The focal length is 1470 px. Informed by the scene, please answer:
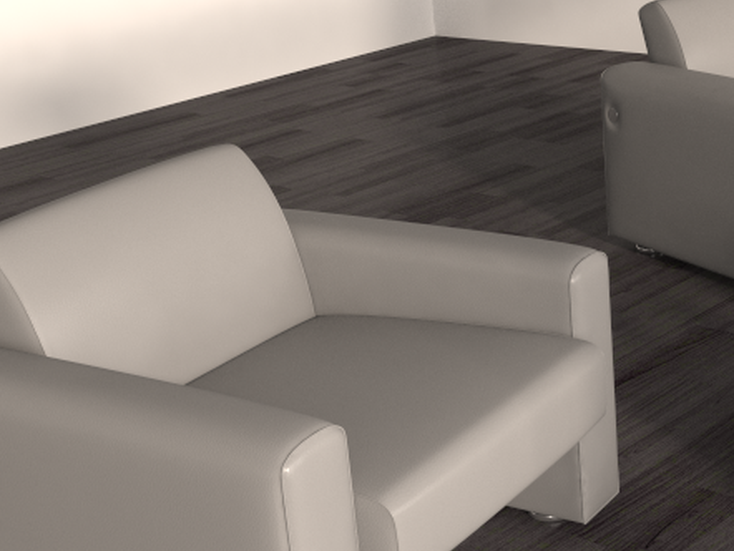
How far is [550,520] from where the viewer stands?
278cm

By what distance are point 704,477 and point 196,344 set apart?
104cm

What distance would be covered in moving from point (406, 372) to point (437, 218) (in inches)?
90.4

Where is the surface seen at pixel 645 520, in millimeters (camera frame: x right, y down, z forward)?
(524, 462, 2751)

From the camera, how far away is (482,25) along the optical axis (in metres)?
7.71

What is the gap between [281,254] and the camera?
2849mm

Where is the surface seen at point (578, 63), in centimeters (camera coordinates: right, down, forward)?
(100, -100, 690)

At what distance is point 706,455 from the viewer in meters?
2.97

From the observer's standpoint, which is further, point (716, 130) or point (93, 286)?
point (716, 130)

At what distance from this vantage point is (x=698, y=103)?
149 inches

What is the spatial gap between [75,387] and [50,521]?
22 centimetres

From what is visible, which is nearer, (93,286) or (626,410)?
(93,286)

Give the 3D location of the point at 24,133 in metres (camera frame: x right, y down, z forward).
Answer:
(-1.45, -0.60, 6.37)

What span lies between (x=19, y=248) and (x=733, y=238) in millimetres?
2016

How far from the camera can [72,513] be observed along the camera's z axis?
7.32 ft

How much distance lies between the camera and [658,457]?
299 centimetres

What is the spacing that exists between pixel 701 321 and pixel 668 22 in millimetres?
907

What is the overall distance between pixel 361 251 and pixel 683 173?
140 cm

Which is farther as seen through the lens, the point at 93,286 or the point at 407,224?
the point at 407,224

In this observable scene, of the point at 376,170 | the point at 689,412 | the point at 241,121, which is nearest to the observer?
the point at 689,412

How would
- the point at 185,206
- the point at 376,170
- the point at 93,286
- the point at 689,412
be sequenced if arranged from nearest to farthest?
1. the point at 93,286
2. the point at 185,206
3. the point at 689,412
4. the point at 376,170

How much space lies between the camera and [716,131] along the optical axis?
3.73 meters

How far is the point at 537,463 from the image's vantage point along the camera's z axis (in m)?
2.36
